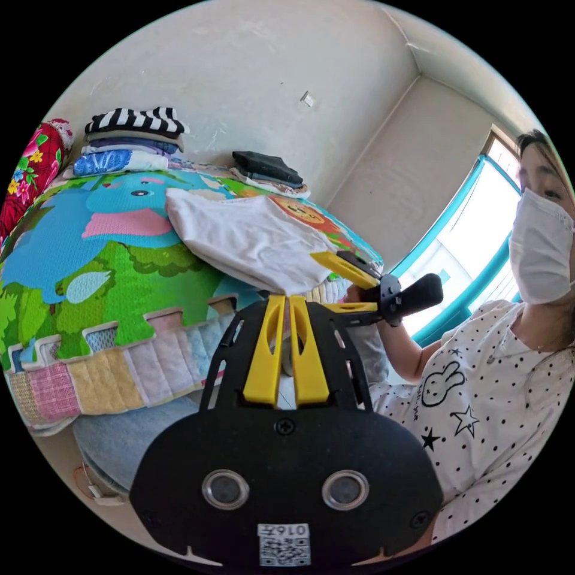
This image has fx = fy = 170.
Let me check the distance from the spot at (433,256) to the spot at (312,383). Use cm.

222.2 centimetres.

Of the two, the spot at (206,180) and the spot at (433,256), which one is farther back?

The spot at (433,256).

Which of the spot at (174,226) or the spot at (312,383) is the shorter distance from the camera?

The spot at (312,383).

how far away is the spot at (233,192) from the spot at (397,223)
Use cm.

170.5 centimetres.

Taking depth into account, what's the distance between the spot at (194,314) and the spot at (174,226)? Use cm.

18.5 centimetres.

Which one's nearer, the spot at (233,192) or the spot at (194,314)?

The spot at (194,314).

